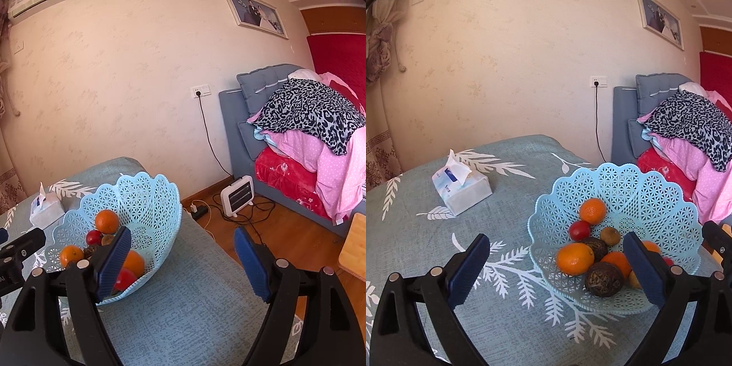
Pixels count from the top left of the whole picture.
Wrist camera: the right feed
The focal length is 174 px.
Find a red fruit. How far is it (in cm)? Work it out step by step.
Location: (579, 230)
Endpoints: (569, 235), (590, 225)
Size in pixels = sqrt((590 - 569)^2 + (235 - 225)^2) = 23 px
Physical size: about 3.0 cm
Distance = focal length * physical size / size in pixels = 174 * 3.0 / 23 = 22.7 cm
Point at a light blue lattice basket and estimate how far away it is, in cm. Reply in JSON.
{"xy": [651, 194], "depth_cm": 23.8}
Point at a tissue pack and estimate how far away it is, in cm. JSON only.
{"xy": [461, 186], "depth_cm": 27.2}
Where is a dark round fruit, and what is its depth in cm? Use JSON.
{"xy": [603, 278], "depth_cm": 14.1}
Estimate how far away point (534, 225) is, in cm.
20.4
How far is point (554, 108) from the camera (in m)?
1.142
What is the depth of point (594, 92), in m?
1.219
